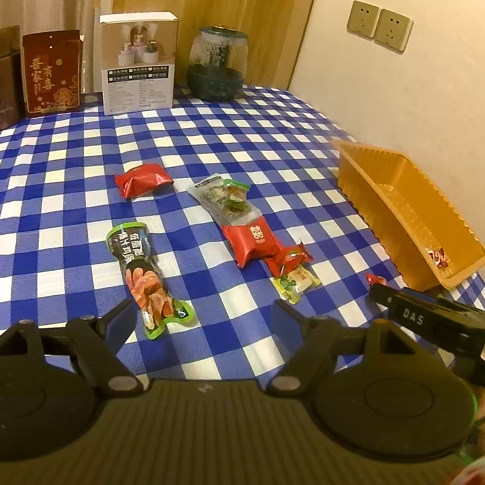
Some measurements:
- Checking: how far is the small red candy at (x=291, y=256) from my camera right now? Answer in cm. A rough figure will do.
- It's about 26 centimeters away.
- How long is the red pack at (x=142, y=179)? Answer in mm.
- Estimated 59 millimeters.
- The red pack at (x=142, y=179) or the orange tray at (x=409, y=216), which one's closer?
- That would be the red pack.
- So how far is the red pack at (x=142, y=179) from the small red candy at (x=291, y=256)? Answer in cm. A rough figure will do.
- It comes to 19 centimeters.
